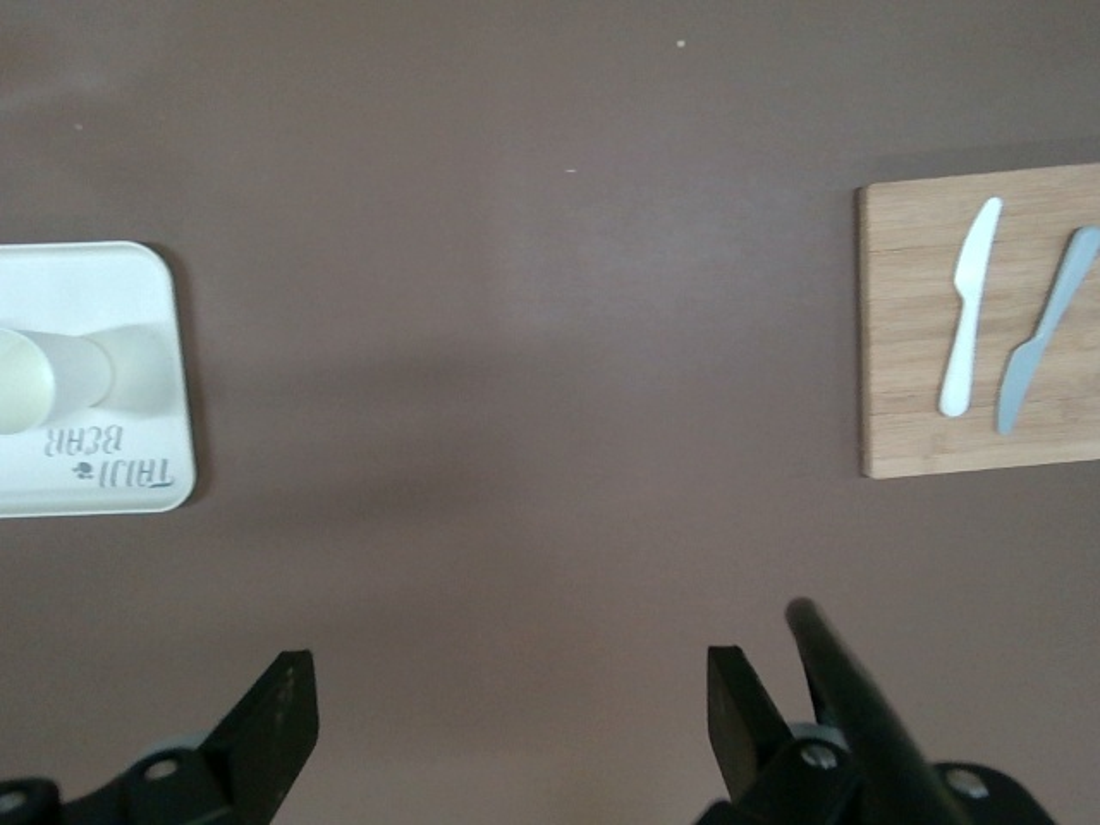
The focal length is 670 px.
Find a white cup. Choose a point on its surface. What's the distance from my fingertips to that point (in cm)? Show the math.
Where the fingertips would meet: at (510, 657), depth ≈ 16.4 cm
White cup: at (55, 377), depth ≈ 52.6 cm
Forward = object depth − fingertip depth = 52.6 − 16.4 = 36.2 cm
Right of the fingertips ≈ -38.7 cm
Down from the fingertips ≈ -9.0 cm
Straight-line distance = √(forward² + right² + down²) = √(36.2² + (-38.7)² + (-9.0)²) = 53.8 cm
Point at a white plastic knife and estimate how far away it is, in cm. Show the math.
Location: (975, 250)
Edges: (949, 416), (984, 204)
Apparent size = √((984 − 949)² + (416 − 204)²) = 215 px
True size ≈ 16.8 cm
Depth = focal length × true size ÷ apparent size = 670 × 16.8 ÷ 215 = 52.4 cm
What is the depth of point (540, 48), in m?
0.508
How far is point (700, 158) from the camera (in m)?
0.522
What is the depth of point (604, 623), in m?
0.583
